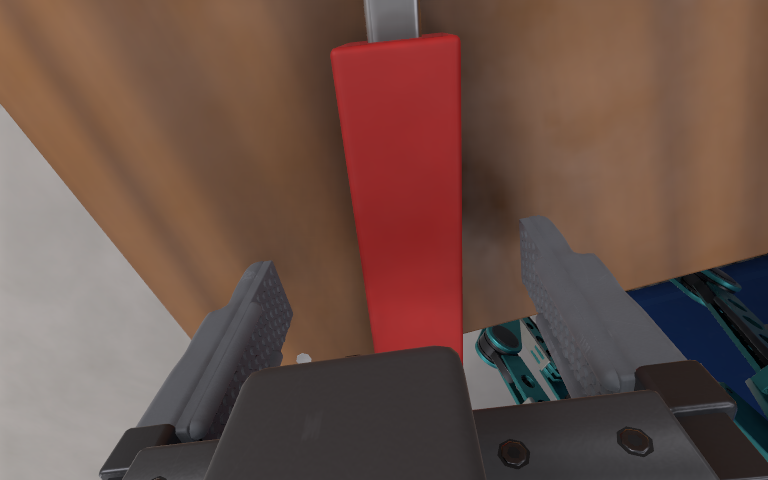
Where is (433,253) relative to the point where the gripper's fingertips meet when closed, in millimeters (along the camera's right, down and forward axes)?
(12, -7, -20)

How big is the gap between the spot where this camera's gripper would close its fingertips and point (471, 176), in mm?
48

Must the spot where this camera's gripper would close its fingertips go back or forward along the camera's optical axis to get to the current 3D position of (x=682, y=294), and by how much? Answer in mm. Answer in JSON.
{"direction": "forward", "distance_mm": 988}

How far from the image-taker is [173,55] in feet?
0.471

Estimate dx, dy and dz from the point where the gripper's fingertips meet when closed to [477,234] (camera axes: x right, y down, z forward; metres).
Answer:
(0.035, -0.014, 0.016)

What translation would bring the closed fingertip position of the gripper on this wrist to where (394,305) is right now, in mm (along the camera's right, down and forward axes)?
(-2, 13, -9)

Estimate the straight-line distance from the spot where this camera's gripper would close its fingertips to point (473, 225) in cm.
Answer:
4.0

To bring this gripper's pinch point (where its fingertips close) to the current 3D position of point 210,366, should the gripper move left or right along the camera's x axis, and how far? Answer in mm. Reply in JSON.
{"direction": "left", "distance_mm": 53}

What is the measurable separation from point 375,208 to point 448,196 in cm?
2.4

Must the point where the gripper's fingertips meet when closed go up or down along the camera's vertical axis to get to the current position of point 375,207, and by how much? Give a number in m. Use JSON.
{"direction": "up", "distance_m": 0.022}

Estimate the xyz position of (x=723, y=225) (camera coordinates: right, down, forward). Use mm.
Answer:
(143, -6, 167)

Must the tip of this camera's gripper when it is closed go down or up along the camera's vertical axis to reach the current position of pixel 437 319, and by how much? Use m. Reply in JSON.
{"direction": "down", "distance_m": 0.019}

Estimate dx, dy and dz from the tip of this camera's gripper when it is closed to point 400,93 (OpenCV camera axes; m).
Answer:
(-0.001, -0.053, -0.045)

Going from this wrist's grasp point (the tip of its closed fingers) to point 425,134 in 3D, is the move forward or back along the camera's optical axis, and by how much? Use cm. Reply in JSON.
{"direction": "back", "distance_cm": 4.0}

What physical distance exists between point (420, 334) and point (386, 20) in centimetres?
10.9

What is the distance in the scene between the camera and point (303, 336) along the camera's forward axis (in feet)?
0.675

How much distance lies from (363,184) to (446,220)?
30 mm

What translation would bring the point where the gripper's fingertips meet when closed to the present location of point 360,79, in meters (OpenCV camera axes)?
(-0.012, -0.057, -0.046)

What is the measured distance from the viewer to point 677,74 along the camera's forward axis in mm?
140

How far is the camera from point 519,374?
69.1cm
